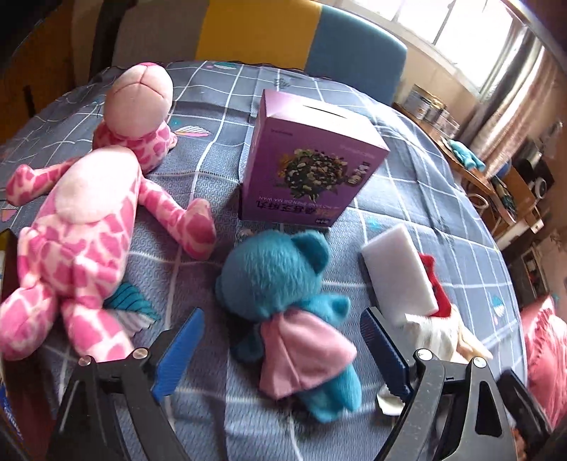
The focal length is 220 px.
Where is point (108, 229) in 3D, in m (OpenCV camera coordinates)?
(-0.112, -0.012, 0.108)

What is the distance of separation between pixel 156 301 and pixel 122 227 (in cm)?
6.4

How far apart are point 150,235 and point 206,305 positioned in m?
0.085

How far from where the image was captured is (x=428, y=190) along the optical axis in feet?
1.147

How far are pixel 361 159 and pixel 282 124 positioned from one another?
6.8 cm

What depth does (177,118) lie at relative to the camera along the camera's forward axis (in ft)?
1.016

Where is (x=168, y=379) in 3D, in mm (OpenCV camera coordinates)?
(-44, 51, 64)

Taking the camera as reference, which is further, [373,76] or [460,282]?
[373,76]

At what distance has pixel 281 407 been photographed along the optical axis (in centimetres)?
13.3

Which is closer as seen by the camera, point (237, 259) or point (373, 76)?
point (237, 259)

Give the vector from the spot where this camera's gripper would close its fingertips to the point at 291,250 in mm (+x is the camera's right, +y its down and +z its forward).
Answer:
(6, -33, 1)

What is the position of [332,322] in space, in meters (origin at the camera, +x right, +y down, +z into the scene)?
(0.036, 0.052, 0.142)

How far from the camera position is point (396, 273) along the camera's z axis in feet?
0.636

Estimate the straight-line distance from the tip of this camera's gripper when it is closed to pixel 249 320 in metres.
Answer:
0.029

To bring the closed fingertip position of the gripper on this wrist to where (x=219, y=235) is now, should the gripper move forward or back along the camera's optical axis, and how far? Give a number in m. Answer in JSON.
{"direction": "forward", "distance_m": 0.058}

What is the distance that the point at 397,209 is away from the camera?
0.997 feet

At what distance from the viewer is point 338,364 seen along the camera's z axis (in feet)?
0.427

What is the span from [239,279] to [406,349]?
0.104 metres

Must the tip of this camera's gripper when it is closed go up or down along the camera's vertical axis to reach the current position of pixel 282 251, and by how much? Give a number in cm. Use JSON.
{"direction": "up", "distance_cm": 3.2}

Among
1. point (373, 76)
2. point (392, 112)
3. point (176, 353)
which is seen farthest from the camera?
point (373, 76)

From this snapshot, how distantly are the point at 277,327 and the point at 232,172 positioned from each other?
187 mm

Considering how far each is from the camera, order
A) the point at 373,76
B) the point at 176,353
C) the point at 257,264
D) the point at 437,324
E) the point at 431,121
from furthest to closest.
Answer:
the point at 431,121 > the point at 373,76 > the point at 437,324 > the point at 257,264 > the point at 176,353

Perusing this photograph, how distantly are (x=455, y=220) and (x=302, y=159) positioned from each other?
40.4 centimetres

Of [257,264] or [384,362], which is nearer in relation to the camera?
[384,362]

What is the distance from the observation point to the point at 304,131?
131 millimetres

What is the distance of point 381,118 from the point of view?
1.280 ft

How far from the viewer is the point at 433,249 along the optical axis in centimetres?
28.1
